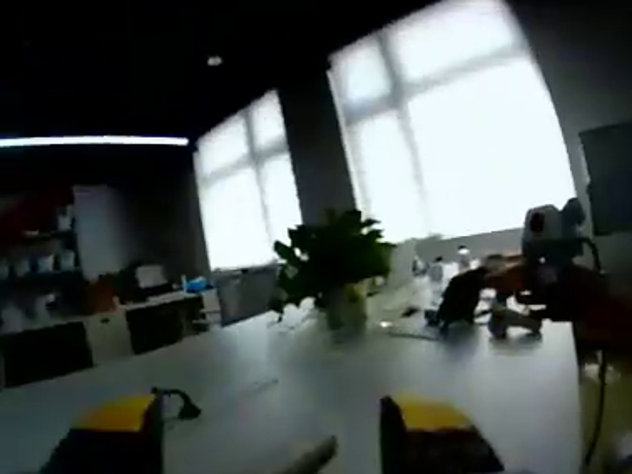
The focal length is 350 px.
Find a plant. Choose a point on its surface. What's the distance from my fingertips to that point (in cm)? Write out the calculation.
Where the fingertips would meet: at (267, 383), depth ≈ 12.4 cm
Plant: at (333, 255), depth ≈ 108.6 cm
Forward = object depth - fingertip depth = 108.6 - 12.4 = 96.2 cm
Right of the fingertips ≈ 18.7 cm
Down from the fingertips ≈ -2.8 cm
Total distance = sqrt(forward^2 + right^2 + down^2) = sqrt(96.2^2 + 18.7^2 + (-2.8)^2) = 98.0 cm
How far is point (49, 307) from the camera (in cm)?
250.6
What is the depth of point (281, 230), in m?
3.56
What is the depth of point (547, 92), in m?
1.59
